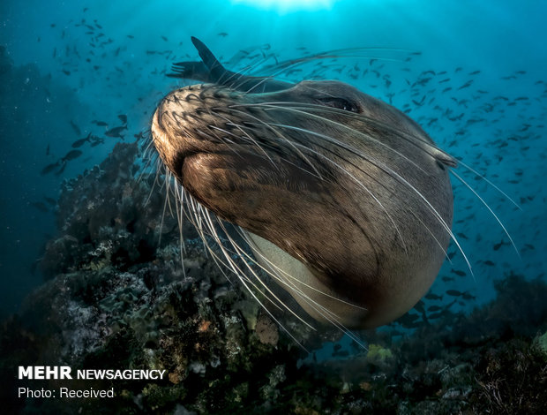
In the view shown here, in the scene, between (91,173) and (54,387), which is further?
(91,173)

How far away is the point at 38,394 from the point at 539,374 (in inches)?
224

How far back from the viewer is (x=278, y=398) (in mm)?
3359

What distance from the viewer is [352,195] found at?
5.03ft

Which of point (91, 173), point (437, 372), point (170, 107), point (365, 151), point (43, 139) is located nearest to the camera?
point (170, 107)

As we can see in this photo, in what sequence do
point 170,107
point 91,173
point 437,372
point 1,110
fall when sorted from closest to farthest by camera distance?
point 170,107 < point 437,372 < point 91,173 < point 1,110

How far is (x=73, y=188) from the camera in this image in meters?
9.98

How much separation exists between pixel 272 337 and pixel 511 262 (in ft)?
163

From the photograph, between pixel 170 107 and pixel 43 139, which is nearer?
pixel 170 107

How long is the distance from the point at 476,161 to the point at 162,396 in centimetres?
3496

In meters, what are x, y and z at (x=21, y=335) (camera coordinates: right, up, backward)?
(-4.69, -2.39, -6.09)

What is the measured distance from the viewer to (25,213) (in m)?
33.7

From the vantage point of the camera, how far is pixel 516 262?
1692 inches

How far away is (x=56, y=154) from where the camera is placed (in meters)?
42.6

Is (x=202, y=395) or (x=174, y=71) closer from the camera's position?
(x=202, y=395)

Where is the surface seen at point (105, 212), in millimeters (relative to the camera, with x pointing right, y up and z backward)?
(-2743, -79, -5344)

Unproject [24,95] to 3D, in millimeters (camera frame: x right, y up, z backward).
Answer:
(-27449, 12292, -36062)

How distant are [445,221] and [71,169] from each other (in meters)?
51.6

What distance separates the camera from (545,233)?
136ft

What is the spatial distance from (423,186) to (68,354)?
139 inches

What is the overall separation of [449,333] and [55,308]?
255 inches

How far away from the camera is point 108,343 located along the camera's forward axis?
313 cm

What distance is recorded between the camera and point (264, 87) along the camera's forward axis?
8.23ft
